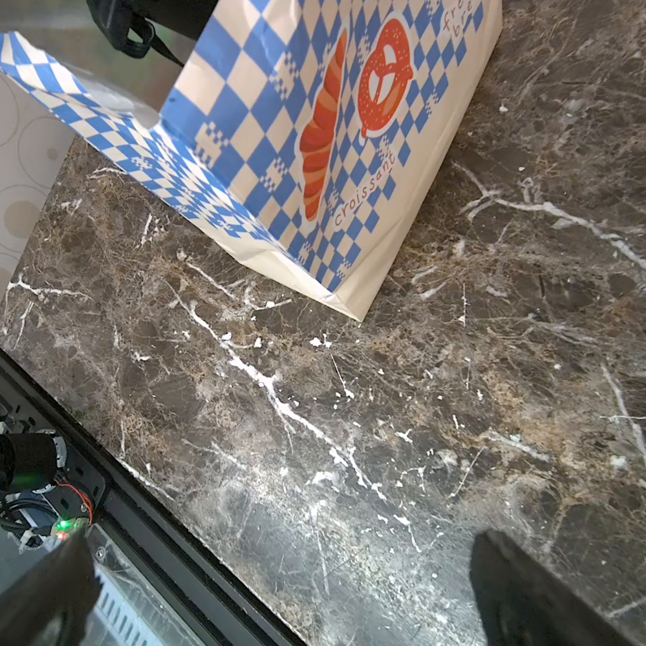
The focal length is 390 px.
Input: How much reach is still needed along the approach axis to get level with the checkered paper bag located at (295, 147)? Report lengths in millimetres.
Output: 114 mm.
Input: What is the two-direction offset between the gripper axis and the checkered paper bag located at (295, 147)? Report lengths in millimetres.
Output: Right 3 mm; up 79 mm.
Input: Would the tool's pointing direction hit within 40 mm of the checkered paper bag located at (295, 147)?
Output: No.
